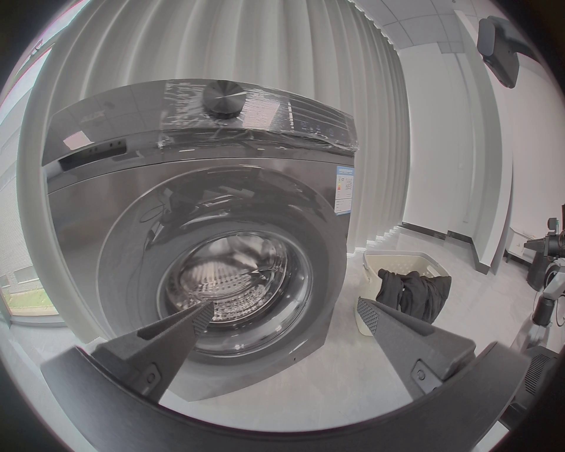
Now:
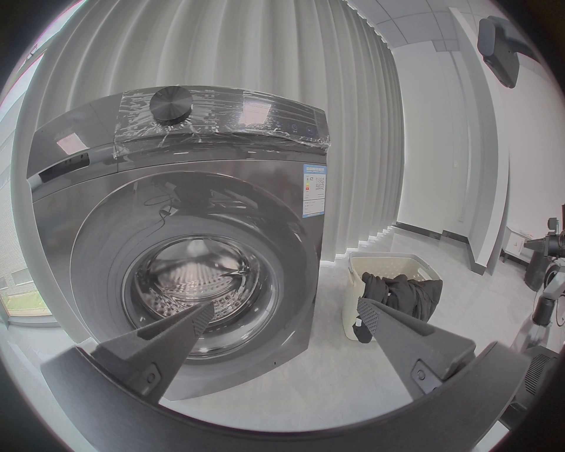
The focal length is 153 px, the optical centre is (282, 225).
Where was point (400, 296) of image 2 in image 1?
[414, 291]
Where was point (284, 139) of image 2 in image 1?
[324, 142]
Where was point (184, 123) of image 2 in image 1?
[237, 118]
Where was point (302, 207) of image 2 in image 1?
[334, 206]
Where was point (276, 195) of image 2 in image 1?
[314, 194]
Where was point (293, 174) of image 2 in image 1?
[328, 174]
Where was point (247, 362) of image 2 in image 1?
[274, 358]
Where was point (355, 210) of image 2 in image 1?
[364, 210]
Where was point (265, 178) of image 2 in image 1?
[306, 177]
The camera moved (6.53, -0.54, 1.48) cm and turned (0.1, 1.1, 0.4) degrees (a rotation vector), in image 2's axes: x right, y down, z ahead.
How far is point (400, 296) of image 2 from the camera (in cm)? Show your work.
Same point in image 1: (414, 291)
Lens distortion: too large to triangulate
Estimated depth ~ 40.1 cm
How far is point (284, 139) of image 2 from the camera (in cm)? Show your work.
Same point in image 1: (324, 142)
Lens distortion: too large to triangulate
Estimated depth ~ 24.1 cm
